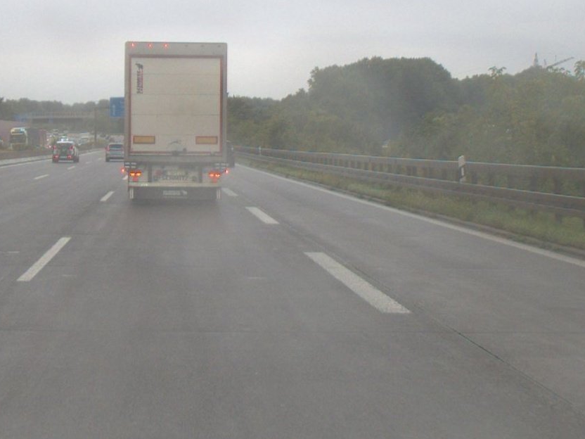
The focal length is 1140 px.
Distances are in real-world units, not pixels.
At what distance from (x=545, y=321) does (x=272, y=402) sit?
419 centimetres

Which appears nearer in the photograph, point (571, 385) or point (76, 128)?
point (571, 385)

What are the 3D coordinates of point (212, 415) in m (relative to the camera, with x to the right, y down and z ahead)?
(-0.46, 1.07, 6.59)

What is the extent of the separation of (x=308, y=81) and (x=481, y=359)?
766 inches

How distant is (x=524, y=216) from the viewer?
21132 mm

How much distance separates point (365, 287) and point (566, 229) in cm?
649

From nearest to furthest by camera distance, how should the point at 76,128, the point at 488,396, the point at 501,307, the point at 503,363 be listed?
the point at 488,396
the point at 503,363
the point at 501,307
the point at 76,128

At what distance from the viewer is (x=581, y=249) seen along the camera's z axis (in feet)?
56.0

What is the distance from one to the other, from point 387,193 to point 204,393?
82.3ft

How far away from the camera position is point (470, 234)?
2010cm

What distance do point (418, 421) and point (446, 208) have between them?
62.2 ft

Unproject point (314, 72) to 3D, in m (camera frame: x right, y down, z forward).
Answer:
(0.54, -3.41, 27.74)

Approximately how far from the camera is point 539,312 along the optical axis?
11.1m

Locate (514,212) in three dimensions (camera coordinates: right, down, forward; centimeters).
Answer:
(417, -15, 2200)

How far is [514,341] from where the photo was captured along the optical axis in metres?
9.22

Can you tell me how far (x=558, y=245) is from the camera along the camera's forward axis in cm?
1776

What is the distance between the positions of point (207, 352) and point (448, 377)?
6.00 ft

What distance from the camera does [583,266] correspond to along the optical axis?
49.5 feet

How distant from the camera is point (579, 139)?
115ft

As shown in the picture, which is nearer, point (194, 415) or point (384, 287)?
point (194, 415)

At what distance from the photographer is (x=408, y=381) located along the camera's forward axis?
764cm

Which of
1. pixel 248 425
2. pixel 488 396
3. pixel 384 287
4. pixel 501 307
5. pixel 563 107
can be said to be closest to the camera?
pixel 248 425

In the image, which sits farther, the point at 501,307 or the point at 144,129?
the point at 144,129
